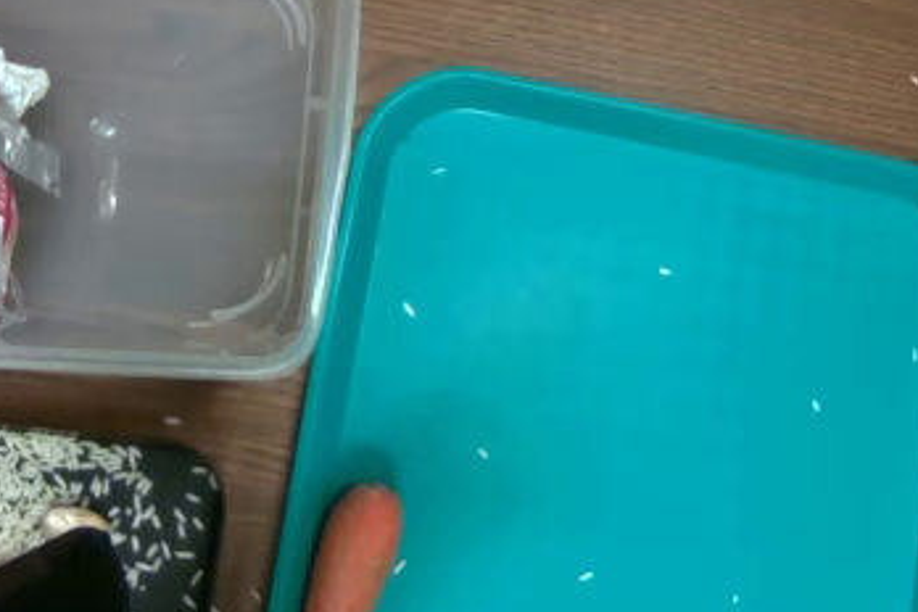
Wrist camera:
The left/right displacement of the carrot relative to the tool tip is 0.065 m to the left.
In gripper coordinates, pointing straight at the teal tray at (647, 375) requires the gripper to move down.
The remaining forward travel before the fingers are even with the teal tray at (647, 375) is 0.254 m.
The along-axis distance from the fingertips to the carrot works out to 0.183 m.
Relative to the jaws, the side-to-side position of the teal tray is 0.050 m to the right.
